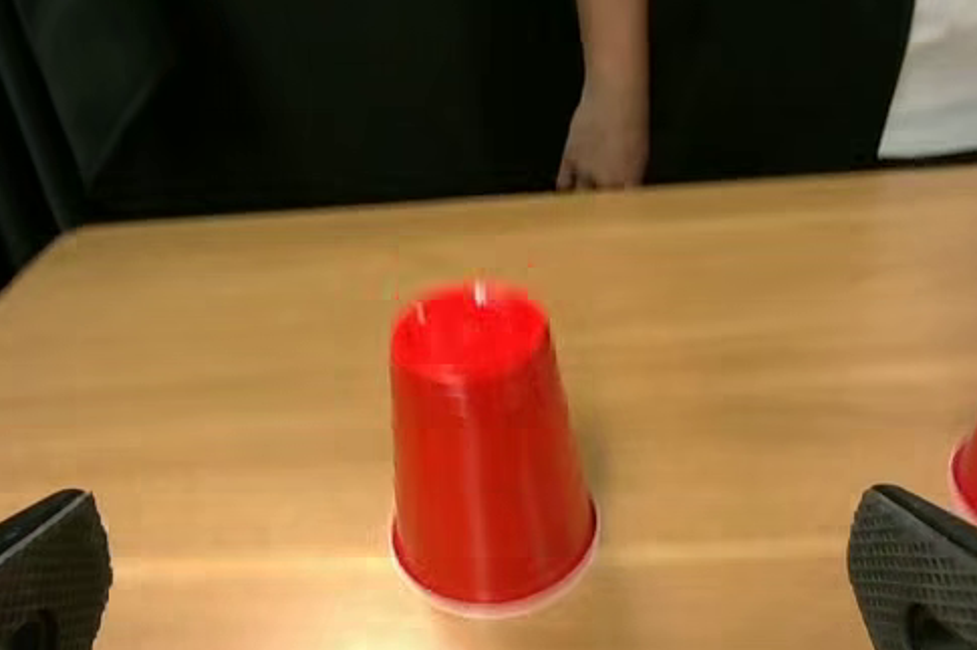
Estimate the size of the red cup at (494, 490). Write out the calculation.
Actual size: about 13.7 cm
Edges: (492, 284), (496, 614)
Apparent size = sqrt((496 - 492)^2 + (614 - 284)^2) = 330 px
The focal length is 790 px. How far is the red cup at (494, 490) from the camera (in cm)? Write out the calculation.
Depth = focal length * actual size / apparent size = 790 * 13.7 / 330 = 32.8 cm
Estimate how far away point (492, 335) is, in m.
0.304
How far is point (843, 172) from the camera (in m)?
0.687
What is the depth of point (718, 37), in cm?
65.6
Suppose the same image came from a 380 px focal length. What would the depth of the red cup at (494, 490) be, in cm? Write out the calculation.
Depth = focal length * actual size / apparent size = 380 * 13.7 / 330 = 15.8 cm
